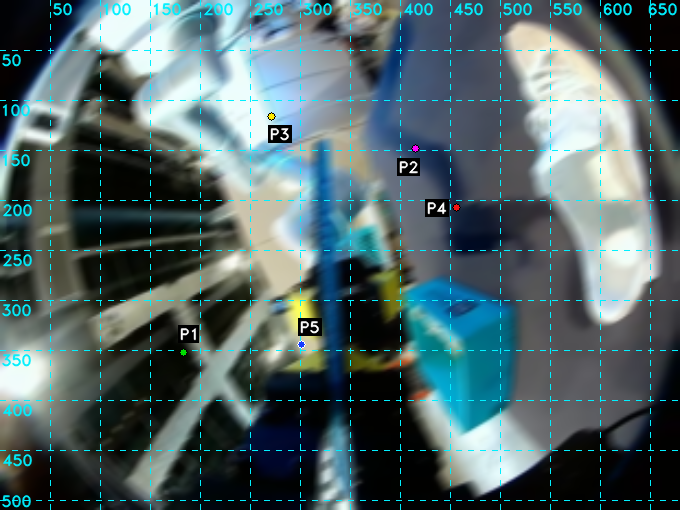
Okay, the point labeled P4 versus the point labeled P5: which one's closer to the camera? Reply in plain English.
The point labeled P4, I think.
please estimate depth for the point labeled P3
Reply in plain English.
Roughly 1.54 m.
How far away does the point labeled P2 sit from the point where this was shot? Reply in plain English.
Looks like 0.52 m.
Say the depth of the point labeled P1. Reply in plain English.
Looks like 3.89 m.
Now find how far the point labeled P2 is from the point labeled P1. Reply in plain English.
roughly 5.55 m
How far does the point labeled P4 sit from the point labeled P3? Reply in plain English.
The distance is about 1.75 m.
